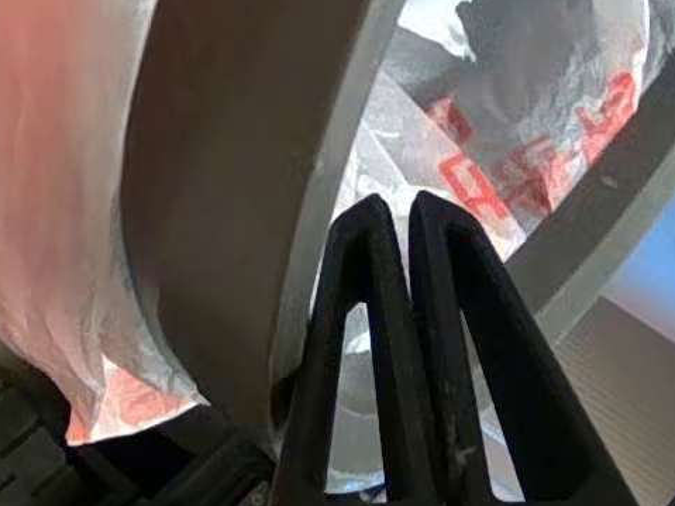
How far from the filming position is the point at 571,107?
0.25m

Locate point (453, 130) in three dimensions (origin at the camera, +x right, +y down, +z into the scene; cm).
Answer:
(3.1, -3.4, 25.0)

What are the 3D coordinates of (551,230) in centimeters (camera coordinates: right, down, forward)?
(5.7, -0.6, 24.5)

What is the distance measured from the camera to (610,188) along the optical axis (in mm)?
248

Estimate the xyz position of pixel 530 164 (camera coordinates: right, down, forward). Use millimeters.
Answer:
(52, -24, 248)

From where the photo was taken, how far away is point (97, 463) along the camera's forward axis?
1.498 ft

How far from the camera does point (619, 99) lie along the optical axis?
254 mm

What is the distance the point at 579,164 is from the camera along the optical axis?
0.25 m

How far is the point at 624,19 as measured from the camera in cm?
25.3

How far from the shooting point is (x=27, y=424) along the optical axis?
435mm

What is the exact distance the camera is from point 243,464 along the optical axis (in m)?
0.44

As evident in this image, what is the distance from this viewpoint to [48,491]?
1.402ft
